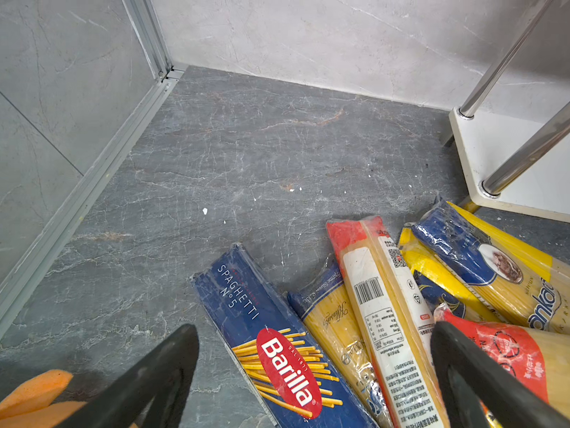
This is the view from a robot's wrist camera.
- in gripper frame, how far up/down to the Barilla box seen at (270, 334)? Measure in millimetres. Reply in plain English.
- The up/down move of the end effector in its own frame that lines it up with the Barilla box seen at (270, 334) is 126 millimetres down.
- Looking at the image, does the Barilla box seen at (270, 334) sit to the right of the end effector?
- no
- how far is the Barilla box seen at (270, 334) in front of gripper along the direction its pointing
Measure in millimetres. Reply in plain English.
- The gripper's remaining advance to be level with the Barilla box seen at (270, 334) is 96 millimetres.
